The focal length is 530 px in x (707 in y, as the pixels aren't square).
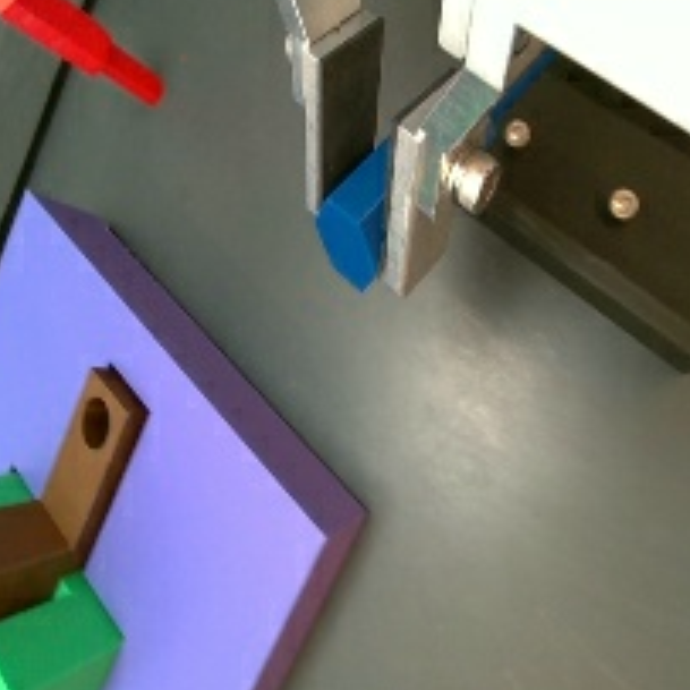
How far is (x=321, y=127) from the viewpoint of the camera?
0.135 meters

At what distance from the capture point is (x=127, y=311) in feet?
0.871

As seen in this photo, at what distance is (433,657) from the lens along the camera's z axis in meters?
0.252

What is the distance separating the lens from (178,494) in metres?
0.248

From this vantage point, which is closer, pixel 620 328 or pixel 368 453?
pixel 620 328

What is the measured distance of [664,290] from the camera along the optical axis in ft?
0.710

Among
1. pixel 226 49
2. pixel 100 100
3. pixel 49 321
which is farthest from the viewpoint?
pixel 100 100

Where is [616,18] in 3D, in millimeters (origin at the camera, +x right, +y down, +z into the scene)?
(34, -31, 66)

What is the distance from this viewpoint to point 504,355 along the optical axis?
0.808 feet

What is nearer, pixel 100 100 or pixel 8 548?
pixel 8 548

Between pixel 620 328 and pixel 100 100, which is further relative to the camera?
pixel 100 100

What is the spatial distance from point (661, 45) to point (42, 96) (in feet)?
1.322

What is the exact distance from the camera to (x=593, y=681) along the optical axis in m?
0.226

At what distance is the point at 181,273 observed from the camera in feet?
1.052

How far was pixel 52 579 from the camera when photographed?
0.255 m

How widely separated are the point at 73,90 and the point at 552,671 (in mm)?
394

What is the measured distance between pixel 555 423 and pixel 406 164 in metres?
0.156

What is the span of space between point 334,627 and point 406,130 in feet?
0.705

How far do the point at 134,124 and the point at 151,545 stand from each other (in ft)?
0.676

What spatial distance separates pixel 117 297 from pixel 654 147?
0.831 ft

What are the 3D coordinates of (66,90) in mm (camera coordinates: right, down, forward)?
(-198, -136, 370)

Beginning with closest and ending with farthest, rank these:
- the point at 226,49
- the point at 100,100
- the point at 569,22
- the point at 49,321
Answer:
the point at 569,22, the point at 49,321, the point at 226,49, the point at 100,100

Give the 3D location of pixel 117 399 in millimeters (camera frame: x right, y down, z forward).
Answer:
(-109, 19, 253)
